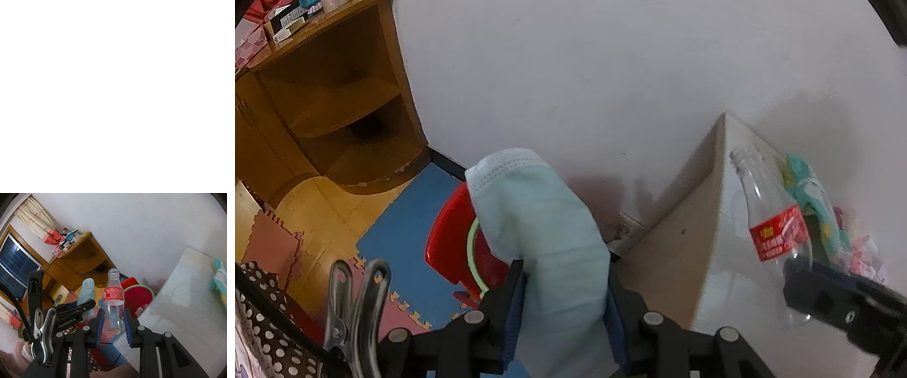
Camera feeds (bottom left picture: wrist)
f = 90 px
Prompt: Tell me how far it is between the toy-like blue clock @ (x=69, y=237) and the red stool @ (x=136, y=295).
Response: 95.9 centimetres

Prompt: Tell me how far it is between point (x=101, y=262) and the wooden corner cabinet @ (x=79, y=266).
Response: 38.0 centimetres

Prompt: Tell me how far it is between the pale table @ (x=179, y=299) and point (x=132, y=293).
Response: 44.2 centimetres

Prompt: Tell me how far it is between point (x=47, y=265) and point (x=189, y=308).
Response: 186.6 centimetres

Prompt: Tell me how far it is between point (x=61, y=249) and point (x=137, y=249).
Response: 107.7 centimetres

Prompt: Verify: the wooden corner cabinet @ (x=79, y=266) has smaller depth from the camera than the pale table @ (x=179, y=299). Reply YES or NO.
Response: NO

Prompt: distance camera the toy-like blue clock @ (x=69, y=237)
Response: 85.5 centimetres

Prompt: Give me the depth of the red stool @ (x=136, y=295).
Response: 61.3 centimetres

